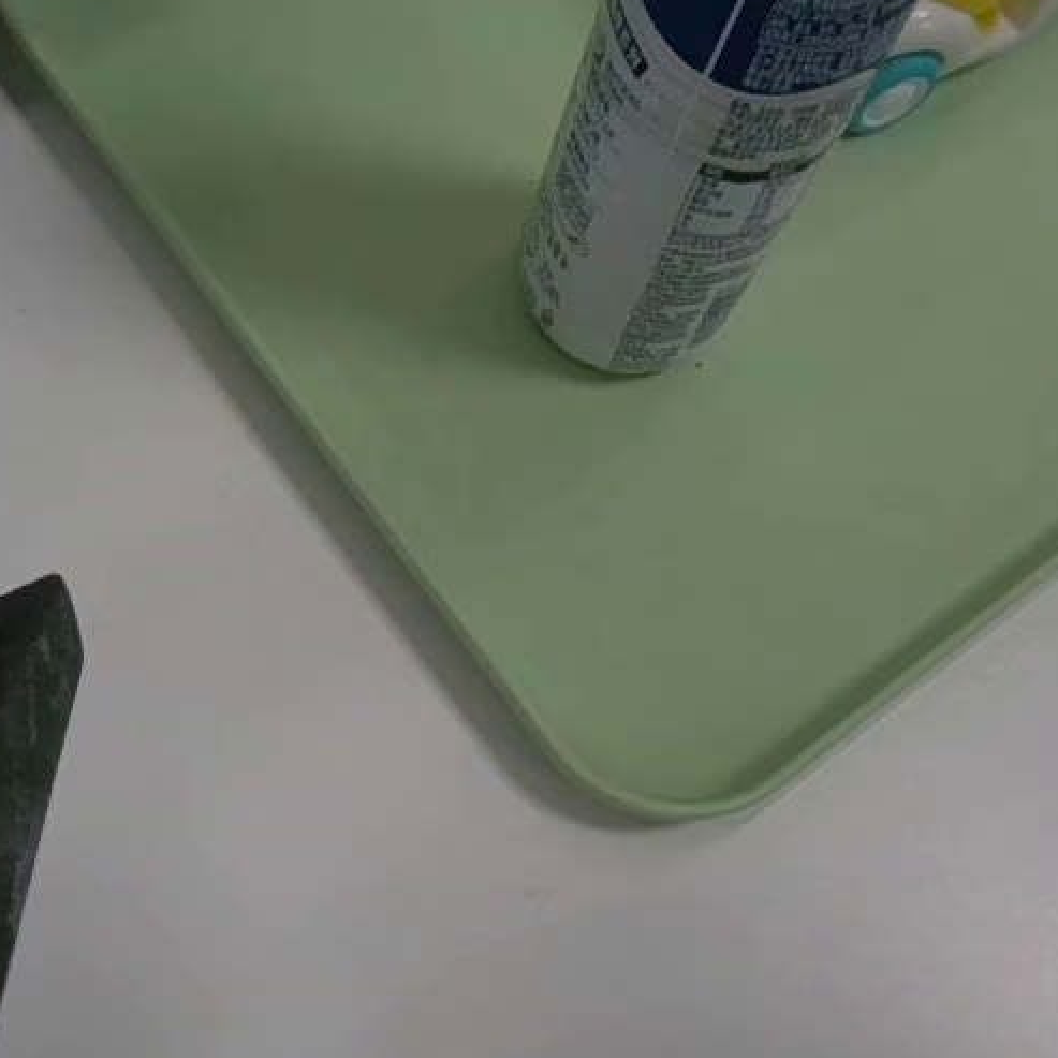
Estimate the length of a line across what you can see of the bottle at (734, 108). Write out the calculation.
Actual size ≈ 4.6 cm
Opposite edges: (591, 35), (826, 156)
Apparent size = √((826 - 591)² + (156 - 35)²) = 264 px
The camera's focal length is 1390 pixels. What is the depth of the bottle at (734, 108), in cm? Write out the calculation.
Distance = focal length · actual size / apparent size = 1390 · 4.6 / 264 = 24.2 cm
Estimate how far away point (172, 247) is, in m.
0.302
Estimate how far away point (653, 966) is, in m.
0.283
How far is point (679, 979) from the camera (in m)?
0.283
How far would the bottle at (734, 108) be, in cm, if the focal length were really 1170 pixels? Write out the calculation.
Distance = focal length · actual size / apparent size = 1170 · 4.6 / 264 = 20.4 cm
